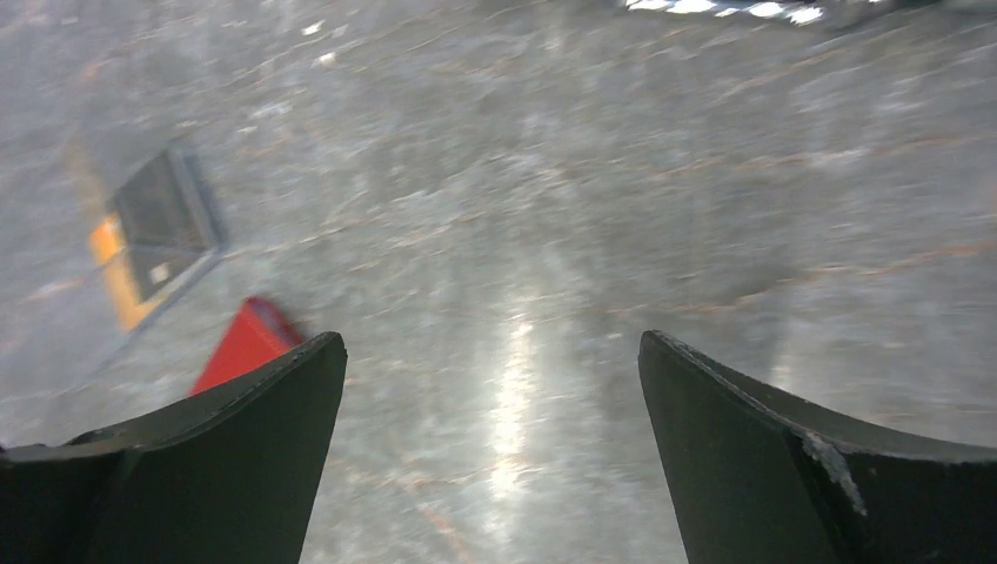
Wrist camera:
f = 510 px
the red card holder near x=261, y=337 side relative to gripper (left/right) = Left
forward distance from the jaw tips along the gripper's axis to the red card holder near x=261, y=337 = 8.0cm
